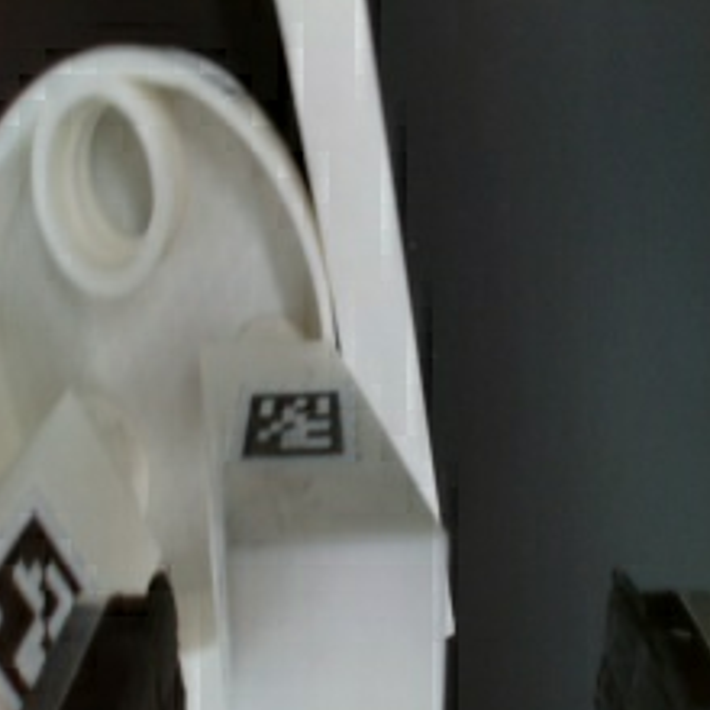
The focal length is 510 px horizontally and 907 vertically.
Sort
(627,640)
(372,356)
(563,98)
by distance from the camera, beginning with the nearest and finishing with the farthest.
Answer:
(627,640) → (372,356) → (563,98)

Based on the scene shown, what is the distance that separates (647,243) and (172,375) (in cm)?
16.0

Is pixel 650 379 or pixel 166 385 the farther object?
pixel 650 379

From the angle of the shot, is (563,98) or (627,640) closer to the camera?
(627,640)

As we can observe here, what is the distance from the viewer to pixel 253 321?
0.156 metres

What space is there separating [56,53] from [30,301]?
41mm

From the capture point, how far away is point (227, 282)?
0.154 m

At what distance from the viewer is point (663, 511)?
0.643ft

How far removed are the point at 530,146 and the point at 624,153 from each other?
3.2 cm

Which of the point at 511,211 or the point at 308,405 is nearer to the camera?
the point at 308,405

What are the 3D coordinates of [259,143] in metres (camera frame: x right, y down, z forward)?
(-0.024, -0.030, 0.128)

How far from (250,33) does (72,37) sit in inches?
1.96

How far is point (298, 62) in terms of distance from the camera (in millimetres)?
125

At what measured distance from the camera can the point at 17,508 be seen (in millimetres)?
116

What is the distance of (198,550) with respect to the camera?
0.168 meters

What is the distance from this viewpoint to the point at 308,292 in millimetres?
149

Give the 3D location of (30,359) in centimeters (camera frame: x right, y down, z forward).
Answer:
(-9.6, 0.1, 15.2)

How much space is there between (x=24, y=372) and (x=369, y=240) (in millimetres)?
104

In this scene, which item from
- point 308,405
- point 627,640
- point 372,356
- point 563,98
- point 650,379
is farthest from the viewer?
point 650,379

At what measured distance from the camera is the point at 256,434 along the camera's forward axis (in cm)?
10.6

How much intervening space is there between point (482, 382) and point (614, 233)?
2.06 inches

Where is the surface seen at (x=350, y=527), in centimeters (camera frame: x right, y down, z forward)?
(-0.1, 1.6, 8.4)

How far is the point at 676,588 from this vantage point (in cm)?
20.3
